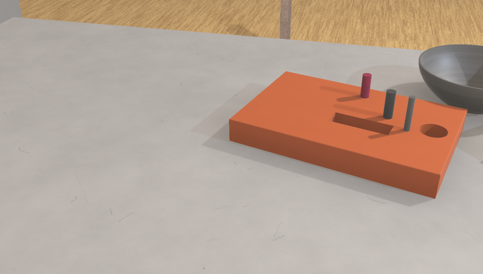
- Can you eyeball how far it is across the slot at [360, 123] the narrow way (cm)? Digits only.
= 2
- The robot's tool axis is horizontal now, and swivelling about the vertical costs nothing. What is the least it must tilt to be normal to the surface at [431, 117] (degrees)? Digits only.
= 90
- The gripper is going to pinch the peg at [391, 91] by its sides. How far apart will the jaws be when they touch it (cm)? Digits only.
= 1
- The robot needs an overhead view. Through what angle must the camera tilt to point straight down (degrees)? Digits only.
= 59
